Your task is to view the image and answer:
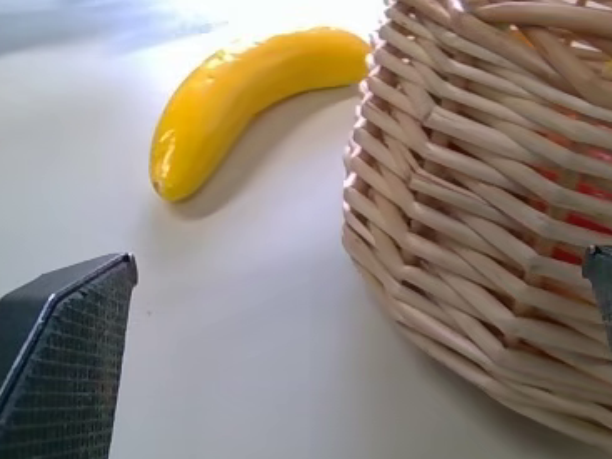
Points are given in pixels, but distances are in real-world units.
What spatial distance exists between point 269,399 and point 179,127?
12.3cm

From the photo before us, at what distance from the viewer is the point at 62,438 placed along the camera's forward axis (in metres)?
0.070

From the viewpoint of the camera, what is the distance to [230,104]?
0.918 feet

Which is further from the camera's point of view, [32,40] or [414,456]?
[32,40]

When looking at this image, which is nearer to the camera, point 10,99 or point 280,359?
point 280,359

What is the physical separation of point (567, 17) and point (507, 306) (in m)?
0.065

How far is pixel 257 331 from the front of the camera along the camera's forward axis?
0.671 ft

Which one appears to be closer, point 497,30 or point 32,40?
point 497,30

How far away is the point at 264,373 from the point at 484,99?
99 mm

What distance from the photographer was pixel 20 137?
29.8 cm

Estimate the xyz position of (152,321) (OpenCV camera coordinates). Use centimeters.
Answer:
(-4.8, 2.9, 20.8)

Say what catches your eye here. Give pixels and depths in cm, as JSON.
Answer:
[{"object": "basket wall", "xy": [577, 179], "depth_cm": 13.2}, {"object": "banana", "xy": [252, 97], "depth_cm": 29.2}]

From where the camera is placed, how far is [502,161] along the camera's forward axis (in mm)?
143

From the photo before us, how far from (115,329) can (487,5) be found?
0.330 ft

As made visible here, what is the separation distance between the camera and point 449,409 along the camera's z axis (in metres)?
0.180

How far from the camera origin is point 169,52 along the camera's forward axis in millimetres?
367

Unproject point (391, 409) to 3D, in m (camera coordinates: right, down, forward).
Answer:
(0.023, 0.050, 0.181)

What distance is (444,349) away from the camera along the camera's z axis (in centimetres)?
17.5
